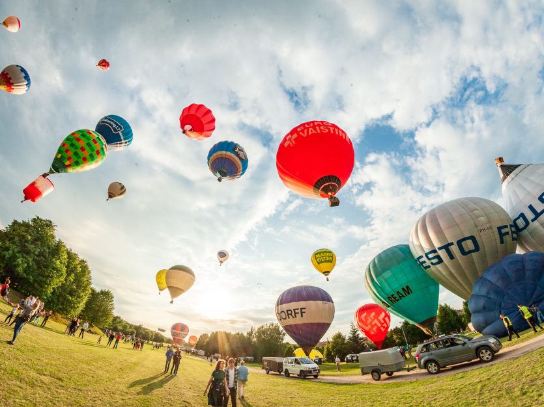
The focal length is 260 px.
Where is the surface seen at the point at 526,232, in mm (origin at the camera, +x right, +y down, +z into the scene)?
(18730, 2132, 20226)

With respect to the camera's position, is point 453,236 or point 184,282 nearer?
point 453,236

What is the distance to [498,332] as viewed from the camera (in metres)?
16.3

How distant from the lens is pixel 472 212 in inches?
793

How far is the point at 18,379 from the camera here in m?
6.76

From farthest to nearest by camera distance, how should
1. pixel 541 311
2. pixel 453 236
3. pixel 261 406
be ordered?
pixel 453 236
pixel 541 311
pixel 261 406

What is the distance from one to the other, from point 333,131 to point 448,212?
13.2 meters

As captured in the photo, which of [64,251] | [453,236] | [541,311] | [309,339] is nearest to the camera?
[541,311]

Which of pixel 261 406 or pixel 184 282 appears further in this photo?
pixel 184 282

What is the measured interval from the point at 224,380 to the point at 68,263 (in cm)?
4654

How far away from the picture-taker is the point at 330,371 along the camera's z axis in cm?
3284

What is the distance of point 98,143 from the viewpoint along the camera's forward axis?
57.0ft

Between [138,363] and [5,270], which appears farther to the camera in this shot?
[5,270]

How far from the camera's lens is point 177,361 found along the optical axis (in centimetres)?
1543

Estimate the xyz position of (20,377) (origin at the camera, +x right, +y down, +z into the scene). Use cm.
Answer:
(-708, 490, 696)

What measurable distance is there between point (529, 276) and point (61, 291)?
5598cm

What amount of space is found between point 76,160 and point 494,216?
29437 millimetres

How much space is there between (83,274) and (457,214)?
58.6m

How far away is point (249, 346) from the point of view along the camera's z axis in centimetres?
7921

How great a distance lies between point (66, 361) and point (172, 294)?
898 inches

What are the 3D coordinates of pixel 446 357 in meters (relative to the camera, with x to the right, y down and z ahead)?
(8.17, 7.24, 12.67)

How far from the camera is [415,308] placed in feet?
73.6

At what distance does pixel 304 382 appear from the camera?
18.4 metres
